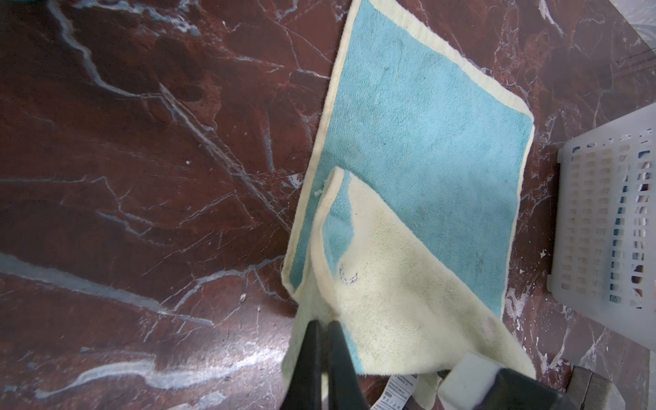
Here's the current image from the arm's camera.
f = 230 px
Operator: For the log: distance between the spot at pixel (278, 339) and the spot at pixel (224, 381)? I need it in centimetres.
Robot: Around 3.7 centimetres.
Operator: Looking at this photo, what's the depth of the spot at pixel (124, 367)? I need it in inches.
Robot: Around 4.8 inches.
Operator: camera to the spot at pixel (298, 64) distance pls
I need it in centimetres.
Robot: Around 16.3 centimetres.
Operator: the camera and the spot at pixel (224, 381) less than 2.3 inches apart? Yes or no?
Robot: No.
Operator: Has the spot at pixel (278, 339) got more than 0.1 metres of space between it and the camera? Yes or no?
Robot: Yes.
